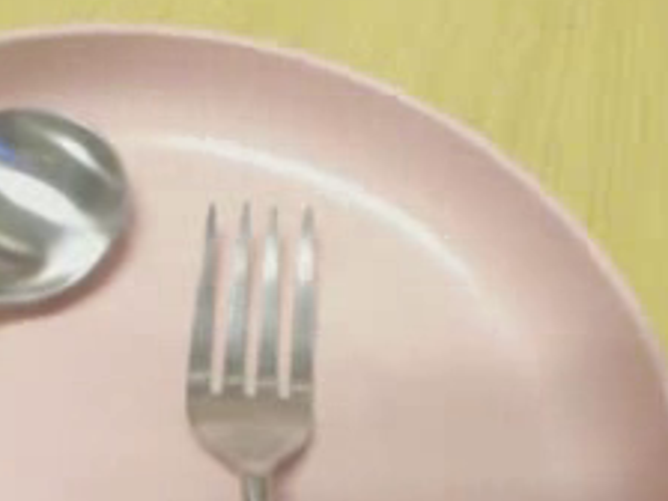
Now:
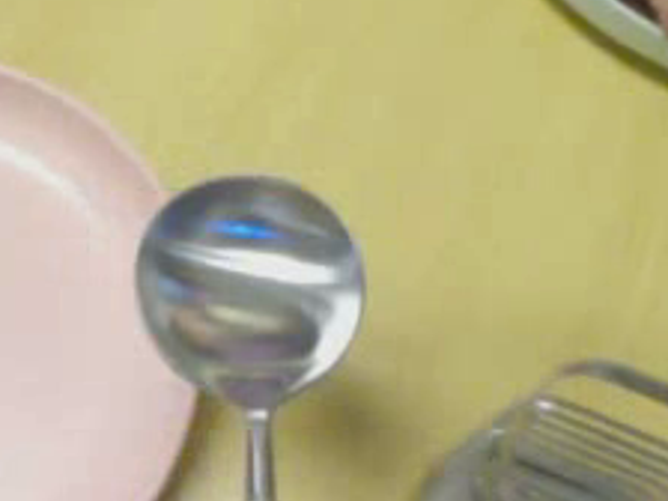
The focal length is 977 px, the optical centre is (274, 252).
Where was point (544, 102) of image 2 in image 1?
out of view
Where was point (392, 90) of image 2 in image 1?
[663, 80]
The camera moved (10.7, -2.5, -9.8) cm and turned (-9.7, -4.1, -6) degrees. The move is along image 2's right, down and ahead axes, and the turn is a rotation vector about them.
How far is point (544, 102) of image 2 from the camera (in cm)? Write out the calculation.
Match in image 1: out of view, so can't triangulate
Estimated depth: about 36.6 cm
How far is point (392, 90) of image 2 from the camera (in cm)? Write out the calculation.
Match in image 1: (663, 80)
Lens distortion: too large to triangulate
Estimated depth: about 36.1 cm
